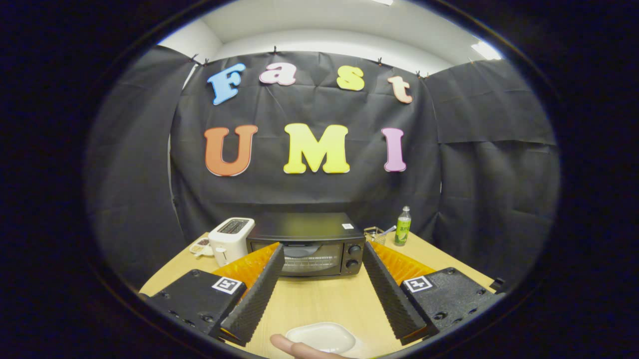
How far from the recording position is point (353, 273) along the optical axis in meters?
0.441

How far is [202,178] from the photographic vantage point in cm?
70.1

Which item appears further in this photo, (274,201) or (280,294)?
(274,201)

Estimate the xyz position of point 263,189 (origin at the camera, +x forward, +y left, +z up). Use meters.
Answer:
(0.776, 0.296, -0.017)

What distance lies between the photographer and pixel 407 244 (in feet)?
2.165

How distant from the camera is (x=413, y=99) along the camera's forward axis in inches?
36.65

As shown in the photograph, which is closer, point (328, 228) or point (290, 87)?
point (328, 228)

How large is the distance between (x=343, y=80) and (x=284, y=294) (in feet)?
4.251

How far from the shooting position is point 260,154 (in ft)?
2.561

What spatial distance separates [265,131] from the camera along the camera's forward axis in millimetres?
791

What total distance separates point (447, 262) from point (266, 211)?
0.879 meters

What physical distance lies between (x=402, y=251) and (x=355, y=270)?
292 mm

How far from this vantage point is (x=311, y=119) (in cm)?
85.0

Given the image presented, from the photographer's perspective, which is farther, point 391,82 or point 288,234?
point 391,82

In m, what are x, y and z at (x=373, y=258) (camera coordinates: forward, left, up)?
(0.111, -0.039, -0.064)

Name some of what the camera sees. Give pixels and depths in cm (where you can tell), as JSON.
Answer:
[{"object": "shallow white dish", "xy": [322, 336]}, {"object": "white slot toaster", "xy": [228, 240], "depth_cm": 40.0}, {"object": "toaster oven", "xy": [307, 244], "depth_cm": 39.5}, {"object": "small plate", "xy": [200, 246], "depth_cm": 50.4}, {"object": "green bottle", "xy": [402, 227], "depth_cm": 62.7}, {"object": "table", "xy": [319, 299], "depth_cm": 34.7}]

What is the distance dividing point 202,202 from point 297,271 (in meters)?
0.662

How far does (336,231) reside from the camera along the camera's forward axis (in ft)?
1.487
